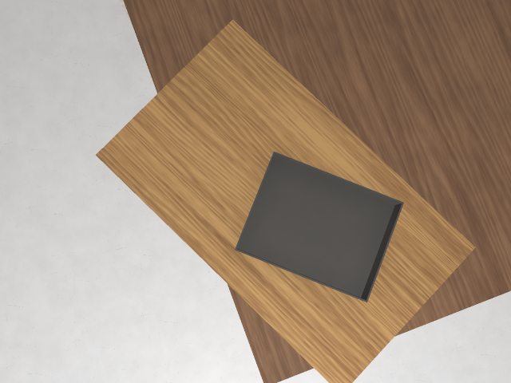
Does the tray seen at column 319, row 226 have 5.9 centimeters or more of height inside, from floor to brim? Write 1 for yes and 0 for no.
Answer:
0
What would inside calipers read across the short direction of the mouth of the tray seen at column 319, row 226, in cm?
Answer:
16.7
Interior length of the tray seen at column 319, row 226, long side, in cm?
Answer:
22.2
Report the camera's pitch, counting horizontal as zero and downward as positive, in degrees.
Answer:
84
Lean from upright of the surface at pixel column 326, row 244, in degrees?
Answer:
90
